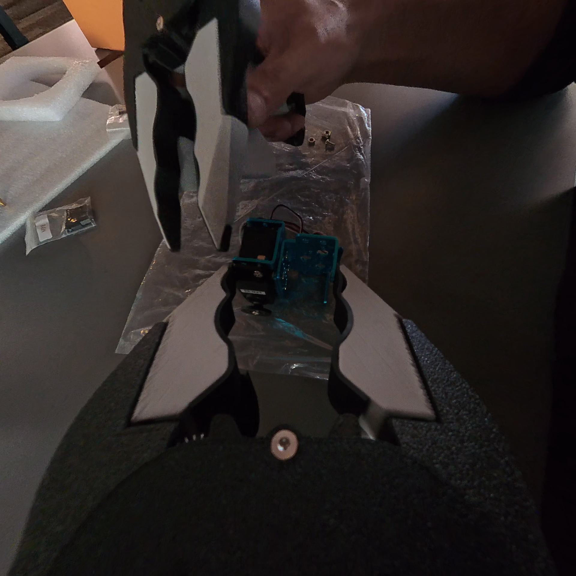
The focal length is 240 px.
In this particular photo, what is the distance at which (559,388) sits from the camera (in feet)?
0.49

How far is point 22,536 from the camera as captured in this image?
0.426 feet

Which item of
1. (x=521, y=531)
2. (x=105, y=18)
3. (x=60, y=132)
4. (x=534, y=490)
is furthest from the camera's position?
(x=105, y=18)

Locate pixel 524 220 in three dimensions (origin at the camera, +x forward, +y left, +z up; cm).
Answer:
(20.4, -20.0, 5.7)

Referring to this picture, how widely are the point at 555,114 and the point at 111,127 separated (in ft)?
1.57

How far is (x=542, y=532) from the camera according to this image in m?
0.12

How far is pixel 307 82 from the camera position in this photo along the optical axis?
170 millimetres

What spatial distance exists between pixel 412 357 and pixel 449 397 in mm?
14

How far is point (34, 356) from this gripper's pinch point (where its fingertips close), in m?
0.19

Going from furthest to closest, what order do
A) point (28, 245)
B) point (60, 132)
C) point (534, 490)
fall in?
point (60, 132) → point (28, 245) → point (534, 490)

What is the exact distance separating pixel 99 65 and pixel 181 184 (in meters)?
0.34

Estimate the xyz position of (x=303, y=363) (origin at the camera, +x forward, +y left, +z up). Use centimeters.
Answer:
(16.4, -1.0, -5.1)

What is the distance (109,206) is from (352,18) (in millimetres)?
251

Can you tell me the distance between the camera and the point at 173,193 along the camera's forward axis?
0.15 meters

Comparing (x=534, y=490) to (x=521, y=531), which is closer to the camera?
(x=521, y=531)

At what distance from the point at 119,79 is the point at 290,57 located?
31.8 cm

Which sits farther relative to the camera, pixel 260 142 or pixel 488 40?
pixel 488 40

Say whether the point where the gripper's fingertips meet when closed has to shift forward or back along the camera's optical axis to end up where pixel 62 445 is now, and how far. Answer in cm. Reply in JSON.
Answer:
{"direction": "back", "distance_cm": 9.8}

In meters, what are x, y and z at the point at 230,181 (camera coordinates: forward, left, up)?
(0.122, 0.029, 0.054)

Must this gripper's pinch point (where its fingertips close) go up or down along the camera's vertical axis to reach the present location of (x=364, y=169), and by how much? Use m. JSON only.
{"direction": "up", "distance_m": 0.101}

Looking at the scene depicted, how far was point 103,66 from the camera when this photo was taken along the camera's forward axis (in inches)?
13.54

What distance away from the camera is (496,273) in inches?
7.29

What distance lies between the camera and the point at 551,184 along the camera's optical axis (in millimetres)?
219

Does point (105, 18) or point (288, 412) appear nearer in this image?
point (288, 412)

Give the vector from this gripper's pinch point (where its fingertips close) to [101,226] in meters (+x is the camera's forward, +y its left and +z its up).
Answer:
(0.068, 0.170, 0.042)

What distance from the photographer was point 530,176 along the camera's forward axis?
224 millimetres

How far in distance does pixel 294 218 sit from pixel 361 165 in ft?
0.31
